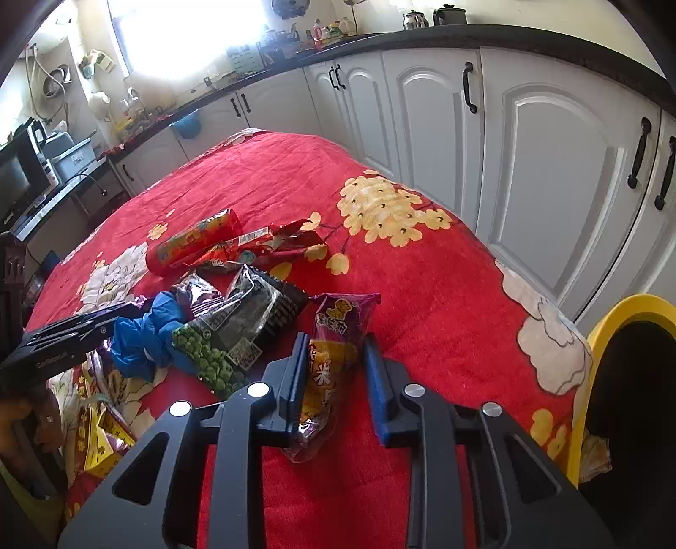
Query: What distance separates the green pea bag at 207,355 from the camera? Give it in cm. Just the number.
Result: 11.4
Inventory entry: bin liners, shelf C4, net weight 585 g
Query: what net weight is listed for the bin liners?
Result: The listed net weight is 585 g.
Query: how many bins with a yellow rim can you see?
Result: Just one
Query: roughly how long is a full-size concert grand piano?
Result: A full-size concert grand is about 2.7 m long.
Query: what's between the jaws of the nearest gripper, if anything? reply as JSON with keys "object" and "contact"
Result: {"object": "purple and yellow snack packet", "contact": "between the jaws, touching or nearly touching the left one"}
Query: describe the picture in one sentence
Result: A gripper is over a table with a red floral cloth and a pile of snack wrappers and packets, in a kitchen with white cabinets and a dark countertop.
